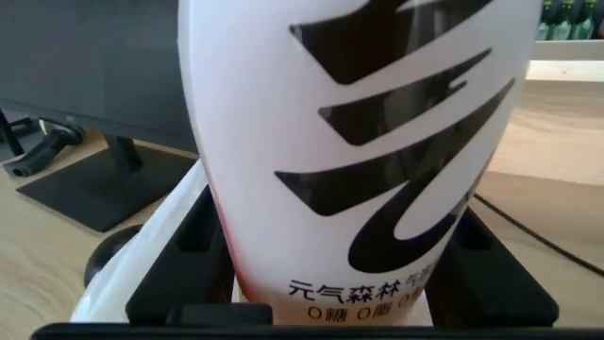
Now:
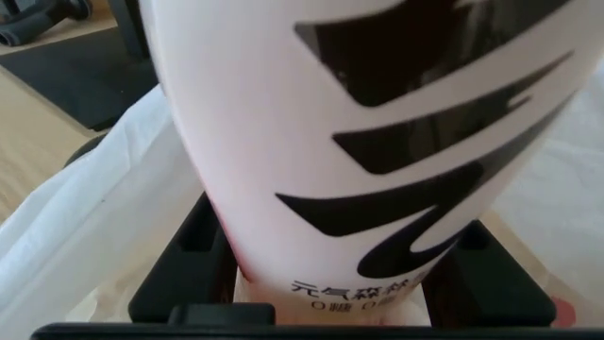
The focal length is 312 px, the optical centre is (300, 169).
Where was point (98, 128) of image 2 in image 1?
[105, 230]
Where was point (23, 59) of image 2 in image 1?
[38, 187]
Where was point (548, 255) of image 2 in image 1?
hidden
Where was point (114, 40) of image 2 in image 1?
[107, 159]
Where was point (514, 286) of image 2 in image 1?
on the gripper
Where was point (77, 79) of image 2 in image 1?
[84, 196]
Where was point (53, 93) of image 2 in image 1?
[68, 210]
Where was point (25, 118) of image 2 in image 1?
[50, 231]
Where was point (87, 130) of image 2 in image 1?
[97, 233]
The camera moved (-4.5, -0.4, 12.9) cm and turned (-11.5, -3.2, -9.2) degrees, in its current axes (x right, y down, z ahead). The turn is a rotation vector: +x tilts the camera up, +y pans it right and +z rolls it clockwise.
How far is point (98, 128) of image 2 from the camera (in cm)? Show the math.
Same point in image 1: (105, 230)
Lens distortion: small
Without the rotation = (105, 230) rotated by (11.5, 3.2, 9.2) degrees = (128, 137)
Disparity in x = 128 - 98 = 30 px
Pixels from centre = 128 - 300 = -172 px
Depth = (focal length × move right - pixels from centre × move ahead) / disparity = (312 × (-4.5) - (-172) × 12.9) / 30 = (-1404 - (-2218.8)) / 30 = 814.8 / 30 = 27.2 cm
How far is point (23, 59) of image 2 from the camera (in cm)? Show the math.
Same point in image 1: (38, 187)
Lens distortion: small
Without the rotation = (38, 187) rotated by (11.5, 3.2, 9.2) degrees = (67, 85)
Disparity in x = 67 - 23 = 44 px
Pixels from centre = 67 - 300 = -233 px
Depth = (focal length × move right - pixels from centre × move ahead) / disparity = (312 × (-4.5) - (-233) × 12.9) / 44 = (-1404 - (-3005.7)) / 44 = 1601.7 / 44 = 36.4 cm
